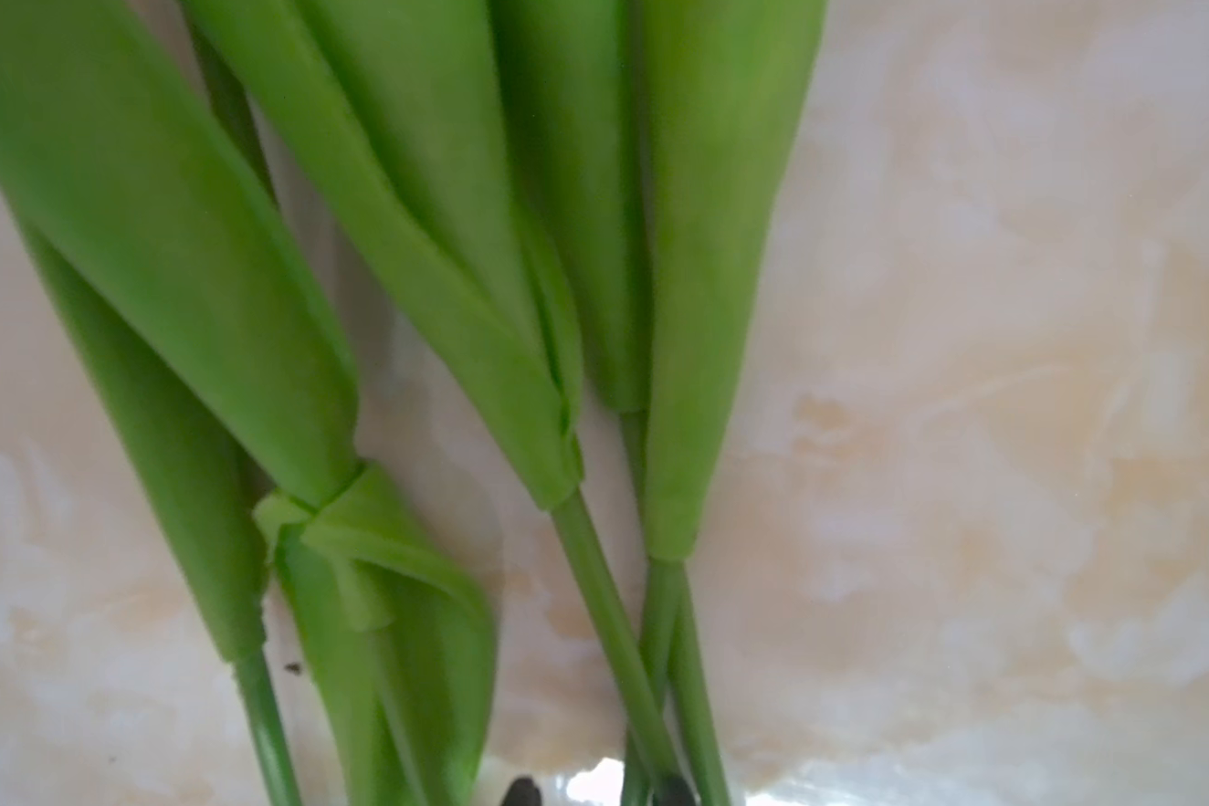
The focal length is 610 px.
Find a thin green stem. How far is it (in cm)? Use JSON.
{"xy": [571, 516], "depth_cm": 8.2}
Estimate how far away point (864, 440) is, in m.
0.082
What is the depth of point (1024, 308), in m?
0.076
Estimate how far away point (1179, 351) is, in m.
0.074
